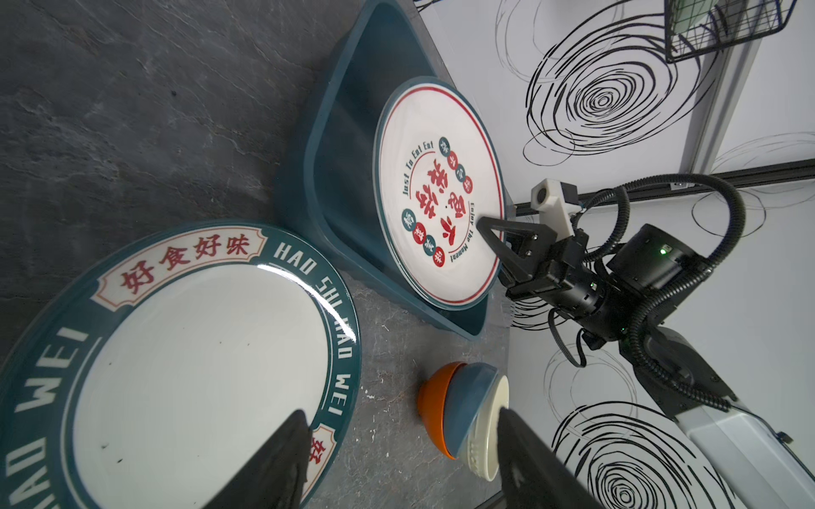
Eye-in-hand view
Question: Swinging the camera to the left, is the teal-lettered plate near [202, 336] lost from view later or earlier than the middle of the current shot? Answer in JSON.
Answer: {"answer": "later"}

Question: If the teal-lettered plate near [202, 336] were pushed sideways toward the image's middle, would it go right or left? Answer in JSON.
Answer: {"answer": "right"}

